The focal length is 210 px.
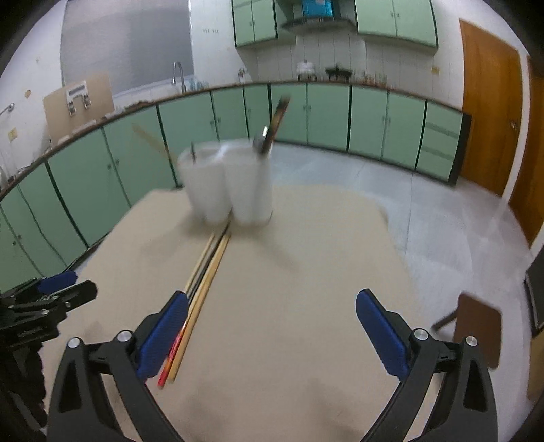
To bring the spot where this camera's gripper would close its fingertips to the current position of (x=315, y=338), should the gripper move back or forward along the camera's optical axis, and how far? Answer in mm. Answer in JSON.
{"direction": "forward", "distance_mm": 67}

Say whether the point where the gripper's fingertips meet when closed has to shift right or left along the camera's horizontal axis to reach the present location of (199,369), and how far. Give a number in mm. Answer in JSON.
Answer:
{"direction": "left", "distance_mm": 76}

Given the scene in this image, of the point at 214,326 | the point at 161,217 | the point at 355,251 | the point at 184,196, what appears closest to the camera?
the point at 214,326

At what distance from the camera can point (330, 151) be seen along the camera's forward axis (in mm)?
2098

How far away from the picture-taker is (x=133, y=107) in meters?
1.037

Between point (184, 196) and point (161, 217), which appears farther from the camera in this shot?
point (184, 196)

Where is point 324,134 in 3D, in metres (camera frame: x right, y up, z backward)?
(0.552, 1.027, -1.991)

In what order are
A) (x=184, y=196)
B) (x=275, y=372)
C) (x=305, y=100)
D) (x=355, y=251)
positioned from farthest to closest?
1. (x=305, y=100)
2. (x=184, y=196)
3. (x=355, y=251)
4. (x=275, y=372)

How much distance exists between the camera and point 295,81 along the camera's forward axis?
1761 mm

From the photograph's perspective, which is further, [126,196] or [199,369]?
[126,196]

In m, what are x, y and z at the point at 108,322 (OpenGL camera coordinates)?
(-0.230, -0.128, -0.206)

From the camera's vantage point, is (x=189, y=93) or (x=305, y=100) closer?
(x=189, y=93)

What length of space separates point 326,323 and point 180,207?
14.27 inches

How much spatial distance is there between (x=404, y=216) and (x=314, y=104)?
144.3cm

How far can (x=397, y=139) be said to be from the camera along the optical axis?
5.110ft

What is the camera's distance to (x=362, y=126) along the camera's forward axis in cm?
169.5

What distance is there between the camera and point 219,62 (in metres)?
1.829

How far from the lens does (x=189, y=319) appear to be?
217mm

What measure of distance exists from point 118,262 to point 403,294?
45.2 cm

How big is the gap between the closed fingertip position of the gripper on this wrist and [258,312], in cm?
11.3

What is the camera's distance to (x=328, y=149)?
2.077 meters

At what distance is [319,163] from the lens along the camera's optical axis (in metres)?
1.833

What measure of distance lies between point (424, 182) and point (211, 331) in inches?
81.46

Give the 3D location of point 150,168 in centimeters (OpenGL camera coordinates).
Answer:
(-88.3, 45.8, -128.0)

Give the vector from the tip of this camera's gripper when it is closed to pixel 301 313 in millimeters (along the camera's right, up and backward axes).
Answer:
(32, -56, -92)

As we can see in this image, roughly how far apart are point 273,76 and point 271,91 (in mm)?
649

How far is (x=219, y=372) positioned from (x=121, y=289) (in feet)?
0.669
